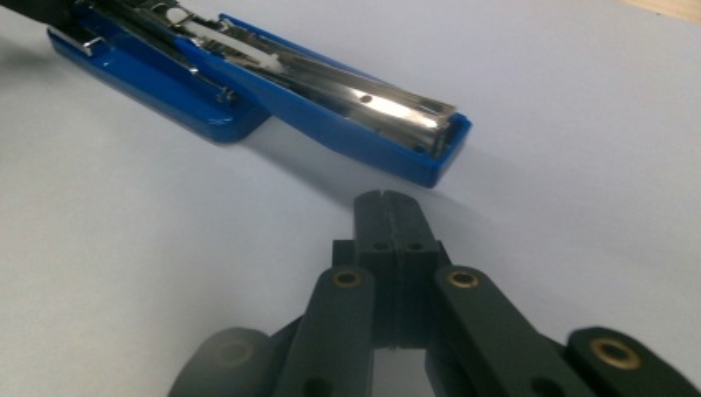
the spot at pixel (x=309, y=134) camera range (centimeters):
12.8
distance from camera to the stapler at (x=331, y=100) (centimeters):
11.6
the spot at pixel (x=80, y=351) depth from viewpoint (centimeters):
10.5
